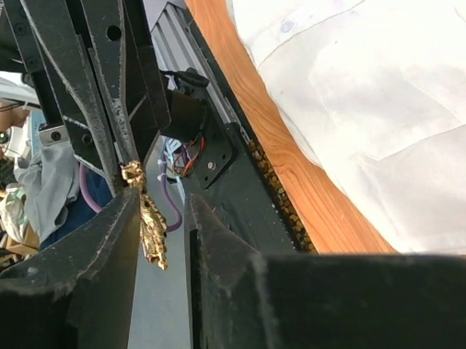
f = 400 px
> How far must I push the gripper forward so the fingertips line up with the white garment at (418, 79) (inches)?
Approx. 5.3 in.
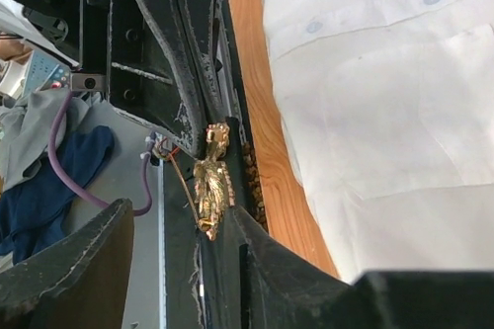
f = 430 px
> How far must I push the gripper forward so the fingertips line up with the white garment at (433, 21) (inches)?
Approx. 7.2 in.
